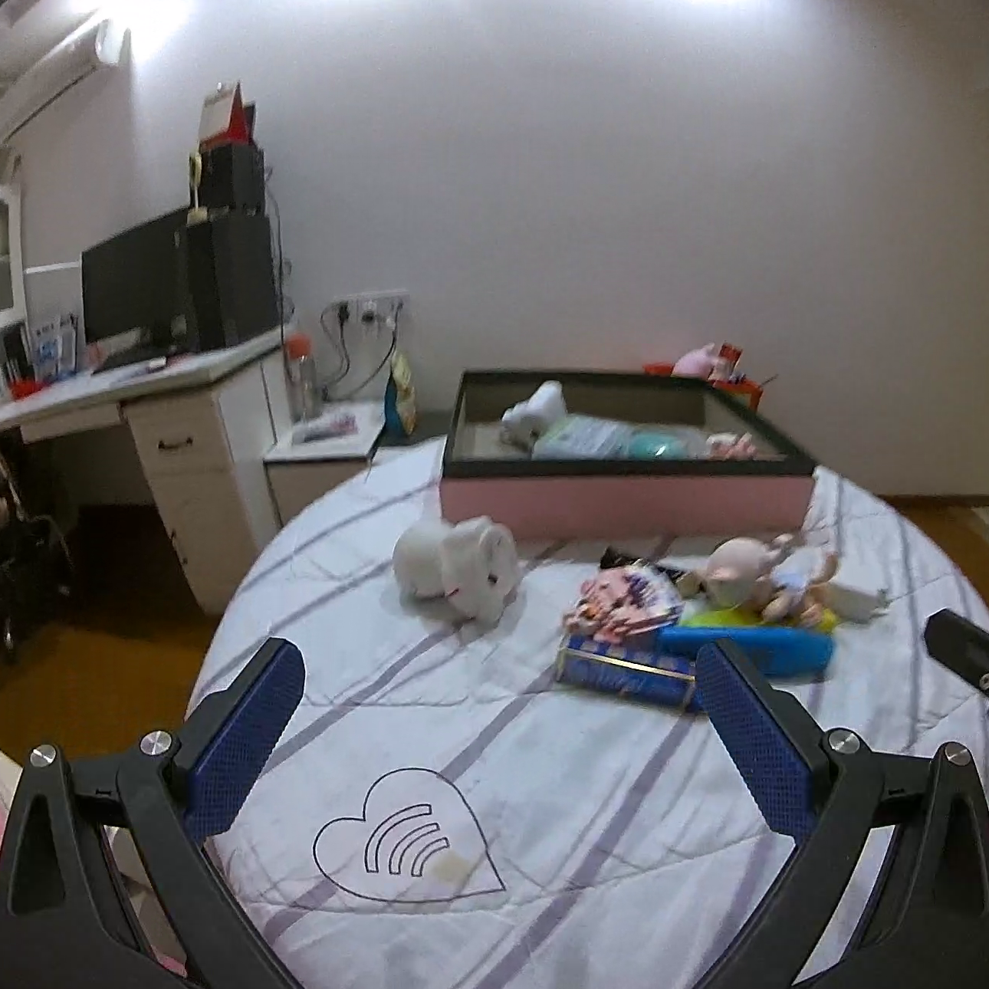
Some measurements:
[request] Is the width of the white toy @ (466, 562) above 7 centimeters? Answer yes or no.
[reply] No.
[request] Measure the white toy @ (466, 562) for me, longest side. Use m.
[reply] Roughly 0.070 meters.
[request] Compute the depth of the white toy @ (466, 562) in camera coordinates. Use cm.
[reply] Roughly 23.7 centimeters.
